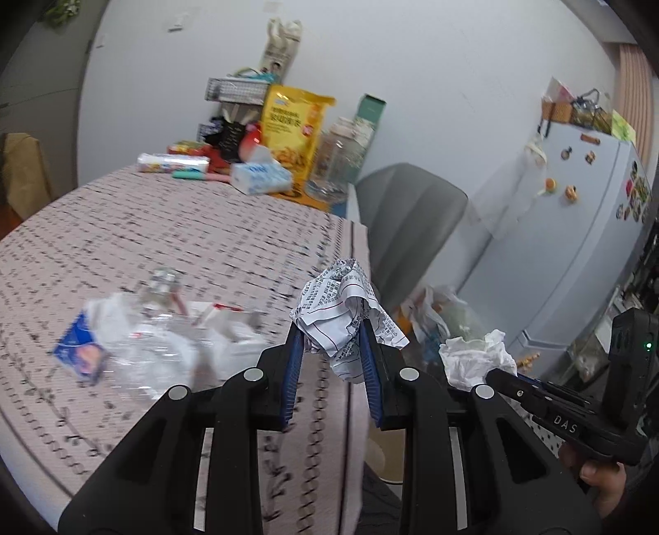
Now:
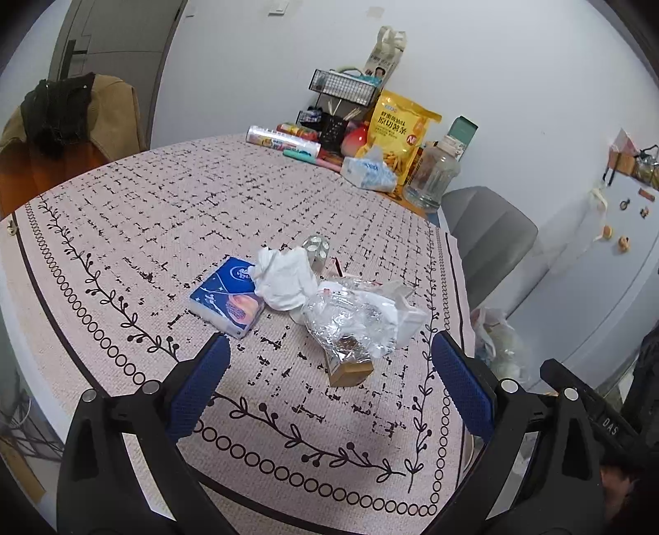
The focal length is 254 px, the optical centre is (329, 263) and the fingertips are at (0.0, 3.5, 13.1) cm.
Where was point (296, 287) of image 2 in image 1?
[120, 333]
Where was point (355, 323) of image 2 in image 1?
[156, 367]
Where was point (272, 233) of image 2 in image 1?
[133, 272]
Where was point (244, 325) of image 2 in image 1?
[89, 374]
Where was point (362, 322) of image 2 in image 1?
[163, 365]
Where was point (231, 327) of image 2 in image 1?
[81, 377]
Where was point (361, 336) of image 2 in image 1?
[159, 381]
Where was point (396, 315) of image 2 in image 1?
[191, 356]
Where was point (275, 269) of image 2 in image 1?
[101, 319]
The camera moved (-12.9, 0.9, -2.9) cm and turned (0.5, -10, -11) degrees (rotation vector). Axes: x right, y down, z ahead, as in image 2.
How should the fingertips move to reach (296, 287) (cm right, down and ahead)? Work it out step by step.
Match in image 1: (120, 333)
Lens distortion: too large to triangulate
Estimated depth ≈ 21.2 cm
Right of the camera = (x - centre x) * depth / focal length = (296 - 329) * 21.2 / 254 = -2.8 cm
Down from the camera = (y - centre y) * depth / focal length = (287 - 263) * 21.2 / 254 = 2.0 cm
From the fingertips = (right, down, depth) - fingertips = (-2.8, 2.0, 21.2) - (0.0, 3.5, 13.1) = (-2.8, -1.5, 8.1) cm
Would the fingertips close on that exact spot? no
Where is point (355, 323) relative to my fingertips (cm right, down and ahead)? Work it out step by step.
Match in image 1: (156, 367)
Lens distortion: too large to triangulate
Estimated depth ≈ 17.5 cm
Right of the camera = (x - centre x) * depth / focal length = (355 - 329) * 17.5 / 254 = 1.8 cm
Down from the camera = (y - centre y) * depth / focal length = (323 - 263) * 17.5 / 254 = 4.1 cm
From the fingertips = (right, down, depth) - fingertips = (1.8, 4.1, 17.5) - (0.0, 3.5, 13.1) = (1.8, 0.6, 4.4) cm
Would the fingertips close on that exact spot? no
